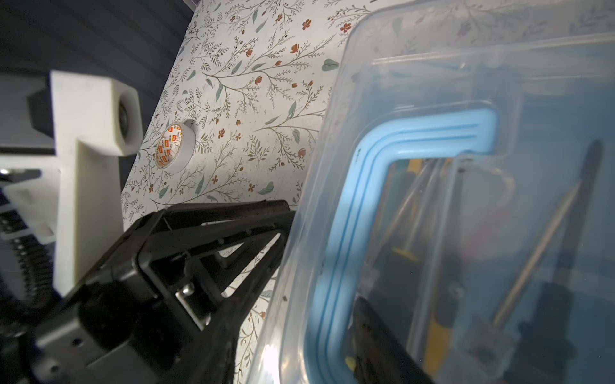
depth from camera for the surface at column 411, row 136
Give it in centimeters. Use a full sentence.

The camera is separated from the surface at column 411, row 136 by 9 cm.

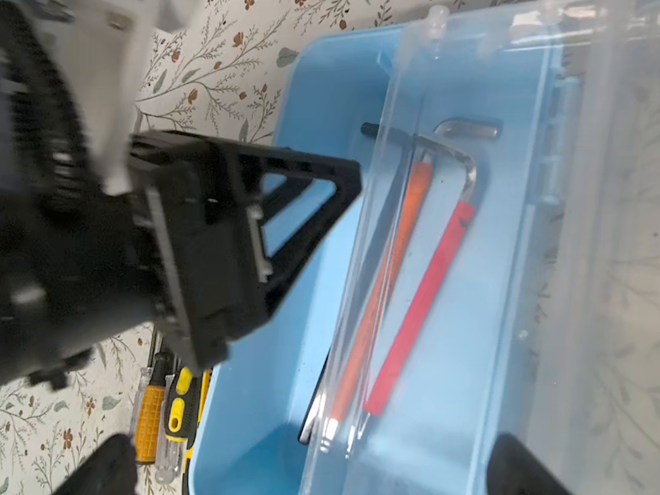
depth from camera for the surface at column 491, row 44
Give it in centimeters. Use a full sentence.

The camera is separated from the surface at column 491, row 44 by 19 cm.

